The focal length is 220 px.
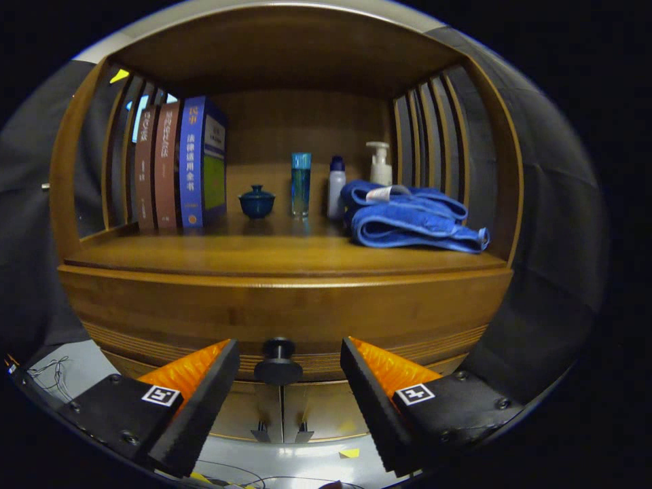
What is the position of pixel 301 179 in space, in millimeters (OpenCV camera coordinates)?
(-43, -144, 412)

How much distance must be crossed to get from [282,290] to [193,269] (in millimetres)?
73

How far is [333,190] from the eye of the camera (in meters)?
0.424

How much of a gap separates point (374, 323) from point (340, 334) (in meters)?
0.030

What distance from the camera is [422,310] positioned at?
0.178 m

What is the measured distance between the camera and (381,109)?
1.553ft

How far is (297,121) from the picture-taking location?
456mm

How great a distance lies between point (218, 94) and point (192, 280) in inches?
22.03

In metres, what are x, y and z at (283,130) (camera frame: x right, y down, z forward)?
(-0.089, -0.311, 0.458)

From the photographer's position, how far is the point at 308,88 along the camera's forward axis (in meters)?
0.423

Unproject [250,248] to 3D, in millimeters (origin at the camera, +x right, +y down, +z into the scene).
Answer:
(-74, 5, 210)

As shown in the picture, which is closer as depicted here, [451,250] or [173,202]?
[451,250]

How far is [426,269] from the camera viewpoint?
18.0 cm

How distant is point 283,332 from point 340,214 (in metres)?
0.317

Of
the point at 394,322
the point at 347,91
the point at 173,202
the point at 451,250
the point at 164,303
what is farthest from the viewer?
the point at 347,91

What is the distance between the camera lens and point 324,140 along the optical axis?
0.482 meters

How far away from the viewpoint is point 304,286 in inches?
5.94

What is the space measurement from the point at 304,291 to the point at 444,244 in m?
0.188

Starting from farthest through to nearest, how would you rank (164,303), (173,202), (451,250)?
1. (173,202)
2. (451,250)
3. (164,303)

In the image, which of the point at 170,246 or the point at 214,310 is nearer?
the point at 214,310

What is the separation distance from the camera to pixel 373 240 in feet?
0.813

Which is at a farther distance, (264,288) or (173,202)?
(173,202)

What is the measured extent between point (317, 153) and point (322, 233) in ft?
0.981
